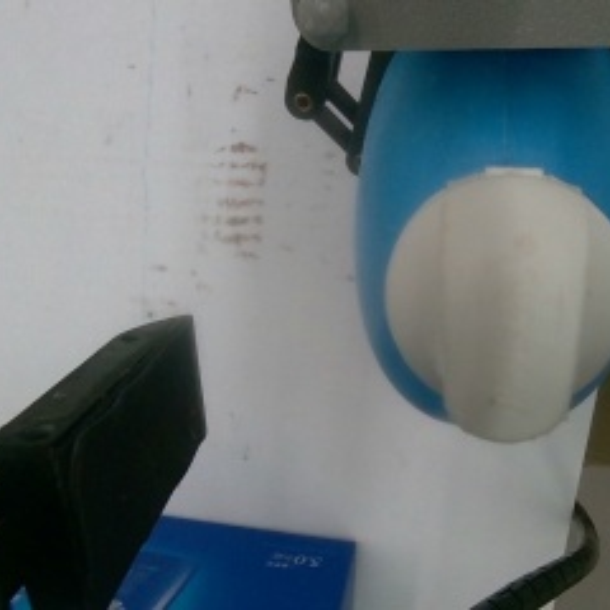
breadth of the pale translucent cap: 4 centimetres.
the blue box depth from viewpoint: 35 centimetres.
